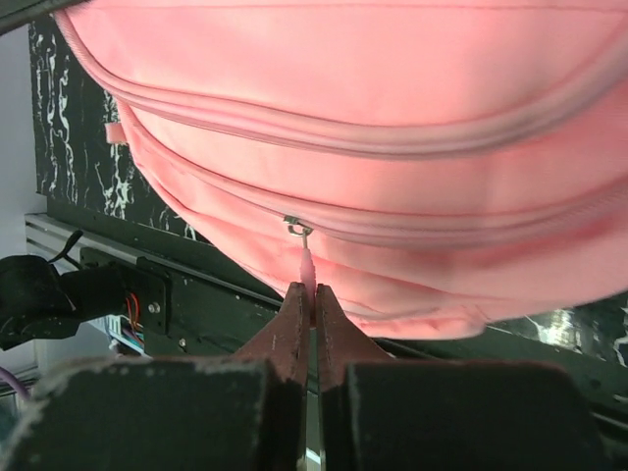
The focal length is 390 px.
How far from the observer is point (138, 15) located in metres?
0.163

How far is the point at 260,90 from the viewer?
0.152 meters

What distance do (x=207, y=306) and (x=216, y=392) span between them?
39.6 centimetres

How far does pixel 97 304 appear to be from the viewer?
44.9cm

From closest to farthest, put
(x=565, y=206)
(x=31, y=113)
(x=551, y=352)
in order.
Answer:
(x=565, y=206), (x=551, y=352), (x=31, y=113)

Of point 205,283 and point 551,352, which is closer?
point 551,352

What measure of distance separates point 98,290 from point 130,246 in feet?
0.222

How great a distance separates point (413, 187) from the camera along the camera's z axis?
146mm

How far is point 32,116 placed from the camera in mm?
612

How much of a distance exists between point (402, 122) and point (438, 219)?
0.039 metres

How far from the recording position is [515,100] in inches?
4.80

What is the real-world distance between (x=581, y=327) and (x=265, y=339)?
0.215m

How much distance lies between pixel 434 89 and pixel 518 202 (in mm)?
51

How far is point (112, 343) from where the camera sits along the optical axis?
537mm

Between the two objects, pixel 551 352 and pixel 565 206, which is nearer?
pixel 565 206

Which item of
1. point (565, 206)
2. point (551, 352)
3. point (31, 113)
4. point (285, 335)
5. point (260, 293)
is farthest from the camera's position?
point (31, 113)

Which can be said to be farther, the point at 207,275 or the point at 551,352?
the point at 207,275

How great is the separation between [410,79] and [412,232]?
0.056 m

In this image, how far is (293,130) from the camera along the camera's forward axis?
0.492 feet

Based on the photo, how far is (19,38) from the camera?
57.3 centimetres

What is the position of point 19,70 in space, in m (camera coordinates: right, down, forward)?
(-0.460, -0.261, 0.586)

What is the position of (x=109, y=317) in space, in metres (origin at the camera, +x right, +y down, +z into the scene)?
(-0.290, 0.108, 0.530)

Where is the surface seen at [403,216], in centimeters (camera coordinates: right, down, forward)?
(3.4, -0.9, 15.1)
